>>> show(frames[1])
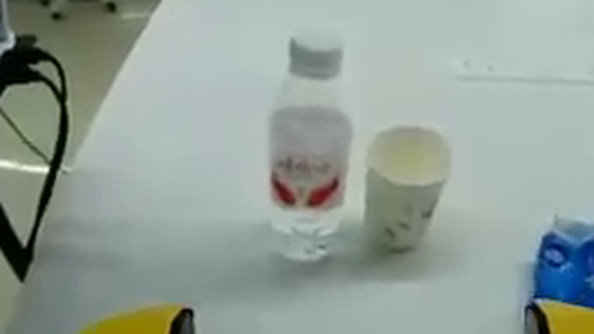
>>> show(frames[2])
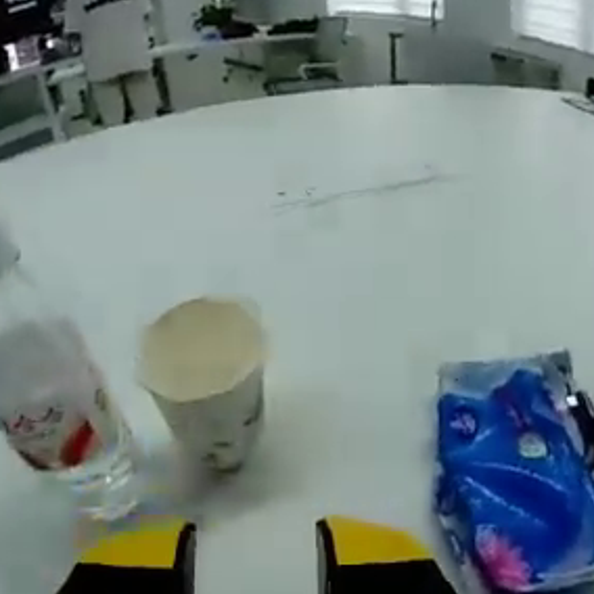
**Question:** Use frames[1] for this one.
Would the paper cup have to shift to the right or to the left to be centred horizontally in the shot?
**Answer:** Left

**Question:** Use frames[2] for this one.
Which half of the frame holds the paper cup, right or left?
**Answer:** Left

